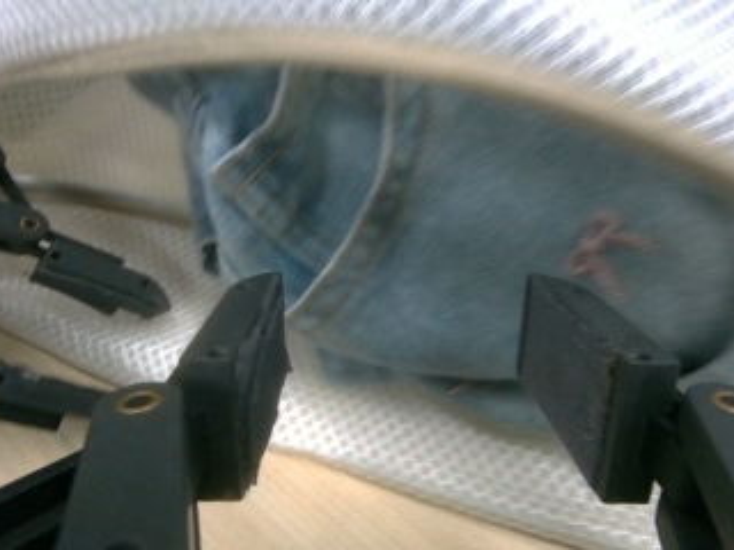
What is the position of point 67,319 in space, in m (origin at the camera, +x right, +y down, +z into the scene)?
(-0.115, 0.017, 0.188)

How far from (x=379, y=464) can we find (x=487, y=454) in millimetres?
32

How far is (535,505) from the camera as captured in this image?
138 millimetres

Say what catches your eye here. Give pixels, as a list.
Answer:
- jeans [446, 241]

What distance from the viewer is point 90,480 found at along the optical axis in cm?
5.2

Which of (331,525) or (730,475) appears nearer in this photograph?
(730,475)

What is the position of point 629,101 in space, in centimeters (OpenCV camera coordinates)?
(4.2, -2.8, 8.0)

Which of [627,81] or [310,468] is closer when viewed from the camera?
[627,81]

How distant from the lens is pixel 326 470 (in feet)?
0.504

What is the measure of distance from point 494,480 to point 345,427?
1.85 inches

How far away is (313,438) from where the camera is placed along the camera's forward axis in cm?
15.7

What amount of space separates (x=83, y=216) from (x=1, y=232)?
0.130ft

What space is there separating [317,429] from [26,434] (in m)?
0.103

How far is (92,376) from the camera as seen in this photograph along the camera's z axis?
183 mm

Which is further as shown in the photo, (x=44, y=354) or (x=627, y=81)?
(x=44, y=354)

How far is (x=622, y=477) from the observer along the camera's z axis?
7.0cm

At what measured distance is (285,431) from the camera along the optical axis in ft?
0.522

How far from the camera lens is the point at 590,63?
80 millimetres
